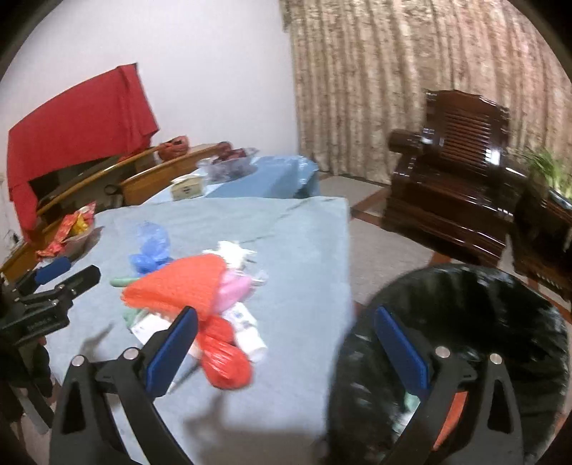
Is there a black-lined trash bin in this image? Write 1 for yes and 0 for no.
1
